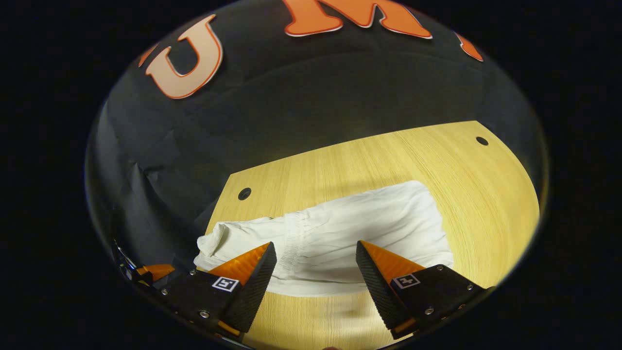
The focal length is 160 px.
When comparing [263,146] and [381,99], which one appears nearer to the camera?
[381,99]

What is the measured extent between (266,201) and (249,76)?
1.291ft

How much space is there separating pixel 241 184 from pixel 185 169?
280 millimetres

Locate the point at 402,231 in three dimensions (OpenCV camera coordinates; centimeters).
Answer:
(14.1, 9.4, 20.2)

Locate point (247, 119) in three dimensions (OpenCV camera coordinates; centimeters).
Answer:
(-19.0, -19.8, 39.9)

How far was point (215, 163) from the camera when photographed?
546 mm

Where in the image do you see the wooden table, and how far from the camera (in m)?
(379, 155), 0.417 m

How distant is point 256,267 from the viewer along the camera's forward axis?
93mm

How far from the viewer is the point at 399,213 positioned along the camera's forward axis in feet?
0.77

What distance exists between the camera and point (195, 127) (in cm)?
38.7

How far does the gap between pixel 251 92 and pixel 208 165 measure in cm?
39.6

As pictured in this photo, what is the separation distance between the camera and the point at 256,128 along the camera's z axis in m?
0.43

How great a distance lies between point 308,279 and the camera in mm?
212

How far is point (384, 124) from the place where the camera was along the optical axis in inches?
17.12

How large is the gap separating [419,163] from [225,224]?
0.57 metres

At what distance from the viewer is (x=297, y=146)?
0.52 metres

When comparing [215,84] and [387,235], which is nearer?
[387,235]

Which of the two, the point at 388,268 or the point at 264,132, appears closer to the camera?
the point at 388,268
